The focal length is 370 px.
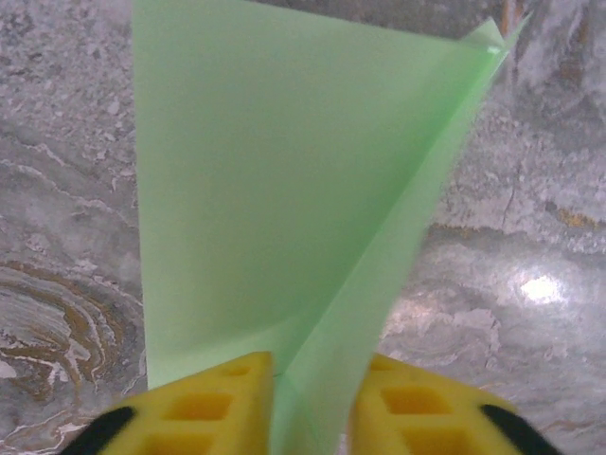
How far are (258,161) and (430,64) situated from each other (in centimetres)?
5.0

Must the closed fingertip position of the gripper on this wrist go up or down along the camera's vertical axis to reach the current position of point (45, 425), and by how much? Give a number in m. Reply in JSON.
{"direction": "down", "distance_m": 0.035}

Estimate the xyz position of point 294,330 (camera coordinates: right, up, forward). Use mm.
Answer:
(-3, -32, 115)

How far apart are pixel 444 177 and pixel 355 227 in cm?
2.8

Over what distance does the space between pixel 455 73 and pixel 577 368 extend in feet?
0.332

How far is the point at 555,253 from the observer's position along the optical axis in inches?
4.23

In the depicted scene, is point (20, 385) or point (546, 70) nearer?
point (546, 70)

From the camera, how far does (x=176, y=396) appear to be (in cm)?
6.9

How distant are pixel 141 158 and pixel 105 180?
0.043 ft

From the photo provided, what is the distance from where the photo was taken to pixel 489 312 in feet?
0.372

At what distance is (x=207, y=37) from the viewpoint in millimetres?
92

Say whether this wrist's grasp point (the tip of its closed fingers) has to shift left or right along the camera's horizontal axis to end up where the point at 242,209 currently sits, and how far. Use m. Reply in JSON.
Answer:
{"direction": "left", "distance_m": 0.018}

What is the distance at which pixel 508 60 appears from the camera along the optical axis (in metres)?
0.093

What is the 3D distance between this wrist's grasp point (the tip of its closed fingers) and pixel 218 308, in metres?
0.036

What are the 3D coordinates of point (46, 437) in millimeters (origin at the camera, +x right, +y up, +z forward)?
(-93, -75, 132)

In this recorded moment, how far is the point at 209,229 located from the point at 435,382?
7.0 cm

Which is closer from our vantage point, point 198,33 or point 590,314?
point 198,33

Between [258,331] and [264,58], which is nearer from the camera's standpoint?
[264,58]

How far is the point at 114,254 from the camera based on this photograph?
11.2cm

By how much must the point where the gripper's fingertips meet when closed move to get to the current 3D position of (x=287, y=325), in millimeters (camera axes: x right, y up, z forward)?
(-6, 5, 21)

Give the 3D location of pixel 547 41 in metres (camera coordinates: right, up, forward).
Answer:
(0.061, 0.047, 0.092)

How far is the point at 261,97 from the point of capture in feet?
0.312

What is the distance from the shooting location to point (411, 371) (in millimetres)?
77

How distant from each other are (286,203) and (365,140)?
0.027 metres

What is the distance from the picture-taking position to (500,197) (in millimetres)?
103
